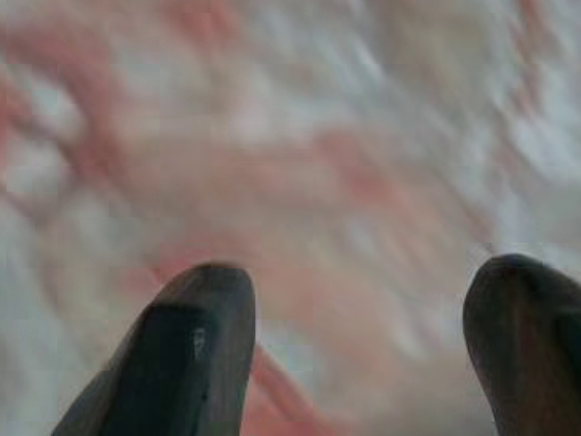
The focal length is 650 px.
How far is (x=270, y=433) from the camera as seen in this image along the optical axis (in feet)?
0.69

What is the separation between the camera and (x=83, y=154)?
10.02 inches

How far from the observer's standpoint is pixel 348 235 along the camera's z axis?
0.905 feet

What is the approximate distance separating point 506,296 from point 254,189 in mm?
193

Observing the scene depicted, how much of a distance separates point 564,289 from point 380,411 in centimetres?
16.0

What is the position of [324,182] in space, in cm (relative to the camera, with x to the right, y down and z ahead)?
(1.6, -1.5, 29.1)

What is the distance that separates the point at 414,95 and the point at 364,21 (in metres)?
0.06

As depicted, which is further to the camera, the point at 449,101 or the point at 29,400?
the point at 449,101

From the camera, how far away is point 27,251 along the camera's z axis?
221 mm

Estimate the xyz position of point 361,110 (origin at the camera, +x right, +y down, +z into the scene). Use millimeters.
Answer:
(37, -54, 332)

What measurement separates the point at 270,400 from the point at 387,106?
0.598ft

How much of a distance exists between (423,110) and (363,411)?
184mm

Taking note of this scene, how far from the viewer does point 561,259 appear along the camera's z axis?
1.027ft

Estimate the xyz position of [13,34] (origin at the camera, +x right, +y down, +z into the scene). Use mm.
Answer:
(-117, -77, 281)

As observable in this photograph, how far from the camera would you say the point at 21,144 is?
0.25 m

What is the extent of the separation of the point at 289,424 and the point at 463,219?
142mm

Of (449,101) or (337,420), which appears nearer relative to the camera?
(337,420)

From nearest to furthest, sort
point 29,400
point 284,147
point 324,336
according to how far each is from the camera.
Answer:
point 29,400 < point 324,336 < point 284,147

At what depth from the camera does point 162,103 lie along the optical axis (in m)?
0.29

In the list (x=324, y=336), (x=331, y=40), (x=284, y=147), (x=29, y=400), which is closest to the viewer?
(x=29, y=400)

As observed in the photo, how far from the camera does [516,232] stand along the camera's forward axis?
0.32m

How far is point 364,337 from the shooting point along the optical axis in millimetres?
246
